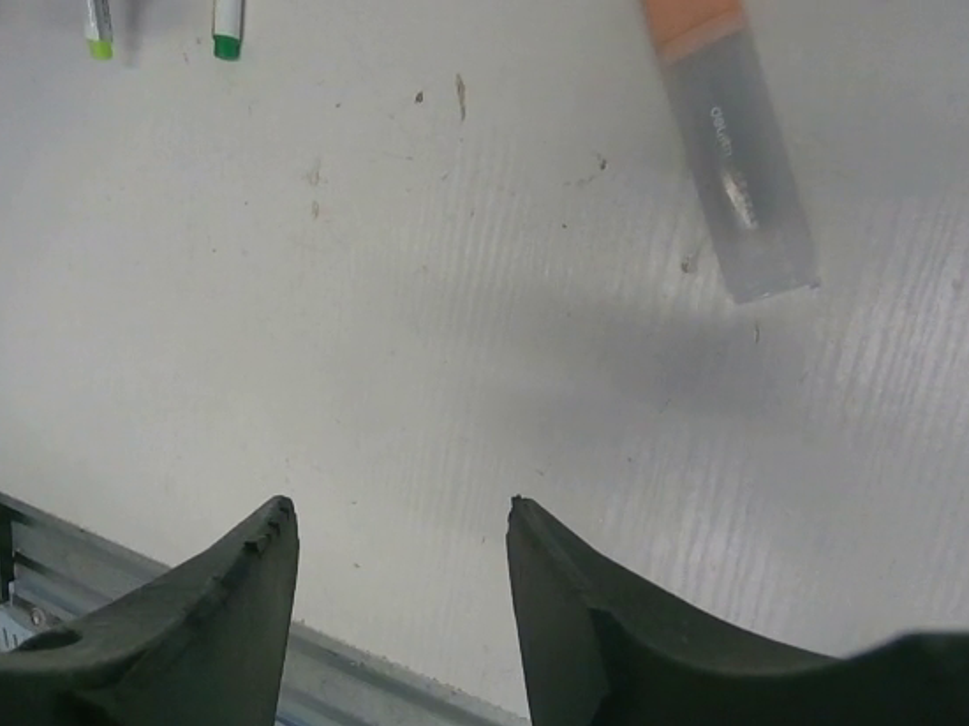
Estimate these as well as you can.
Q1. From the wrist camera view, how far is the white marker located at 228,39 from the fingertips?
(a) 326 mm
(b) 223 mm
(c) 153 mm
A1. (b)

